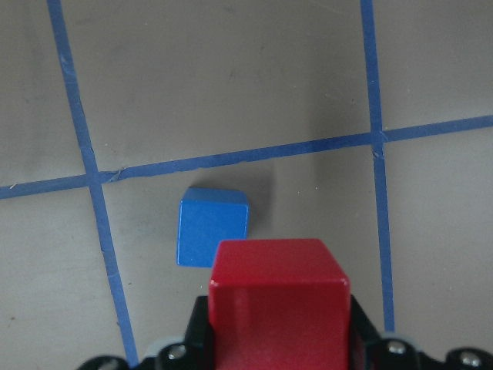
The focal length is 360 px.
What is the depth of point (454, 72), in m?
0.29
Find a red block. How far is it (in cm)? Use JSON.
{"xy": [280, 298], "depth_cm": 12.7}
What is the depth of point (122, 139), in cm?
28.8
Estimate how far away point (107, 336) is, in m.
0.32
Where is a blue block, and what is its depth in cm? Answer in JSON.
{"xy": [212, 216], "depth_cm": 25.3}
